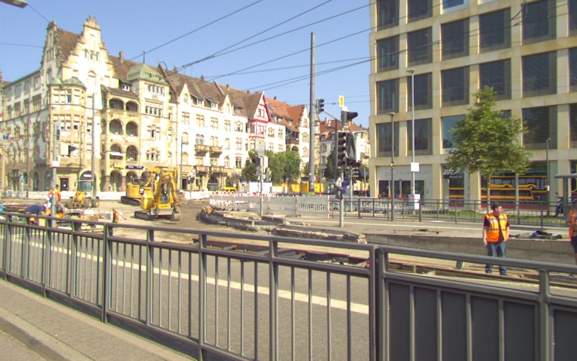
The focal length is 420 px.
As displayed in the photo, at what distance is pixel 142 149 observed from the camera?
202 ft

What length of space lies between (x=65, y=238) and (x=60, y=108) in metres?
50.2

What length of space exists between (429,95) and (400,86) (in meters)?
2.59

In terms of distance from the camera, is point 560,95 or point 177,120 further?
point 177,120

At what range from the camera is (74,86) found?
5413 centimetres

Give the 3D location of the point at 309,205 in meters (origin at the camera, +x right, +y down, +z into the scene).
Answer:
(1.00, 1.26, 21.54)

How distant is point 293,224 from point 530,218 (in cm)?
1429

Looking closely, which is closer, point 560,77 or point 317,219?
point 317,219

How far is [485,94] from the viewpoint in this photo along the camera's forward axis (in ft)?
88.4

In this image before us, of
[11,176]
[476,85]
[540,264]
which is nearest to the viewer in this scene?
[540,264]

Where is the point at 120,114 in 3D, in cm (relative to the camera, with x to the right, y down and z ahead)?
(-2459, -948, 5874)

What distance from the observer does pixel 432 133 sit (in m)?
35.2

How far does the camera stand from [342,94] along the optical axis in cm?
1679

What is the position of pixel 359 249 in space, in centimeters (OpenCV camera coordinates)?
(232, 225, 1428)

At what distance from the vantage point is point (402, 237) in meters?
13.7

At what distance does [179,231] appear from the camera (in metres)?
19.3

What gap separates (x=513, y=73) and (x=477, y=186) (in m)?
8.31

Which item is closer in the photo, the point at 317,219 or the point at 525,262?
the point at 525,262

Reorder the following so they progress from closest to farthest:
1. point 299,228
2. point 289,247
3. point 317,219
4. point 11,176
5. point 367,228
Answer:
point 289,247, point 367,228, point 299,228, point 317,219, point 11,176

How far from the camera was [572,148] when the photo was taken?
97.3 ft

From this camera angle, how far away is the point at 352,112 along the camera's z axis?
53.6 ft

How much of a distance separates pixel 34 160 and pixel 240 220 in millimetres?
52685

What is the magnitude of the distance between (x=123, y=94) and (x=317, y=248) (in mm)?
54420
